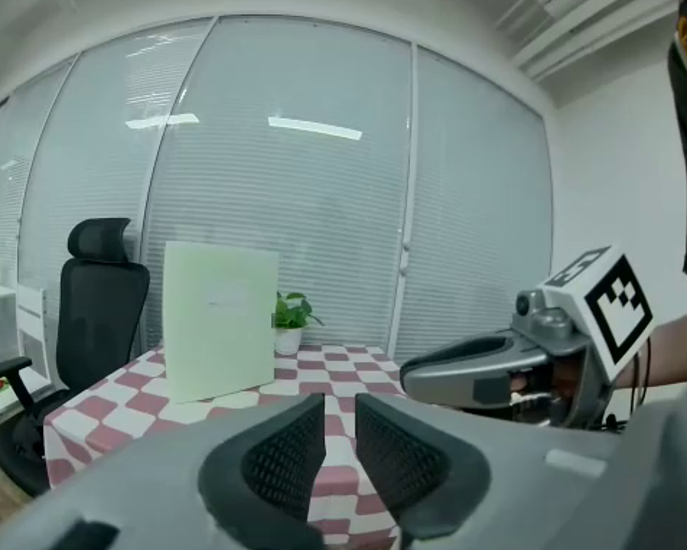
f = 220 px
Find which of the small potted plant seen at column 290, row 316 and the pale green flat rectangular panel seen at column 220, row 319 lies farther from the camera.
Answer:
the small potted plant
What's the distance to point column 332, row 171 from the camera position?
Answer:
84.8 centimeters
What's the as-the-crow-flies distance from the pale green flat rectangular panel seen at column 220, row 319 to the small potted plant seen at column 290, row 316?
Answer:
31.6 centimeters
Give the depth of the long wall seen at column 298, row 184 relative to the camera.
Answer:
82.5 centimeters
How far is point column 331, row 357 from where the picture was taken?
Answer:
70.9 centimeters
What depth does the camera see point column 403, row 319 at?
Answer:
91.6 centimeters
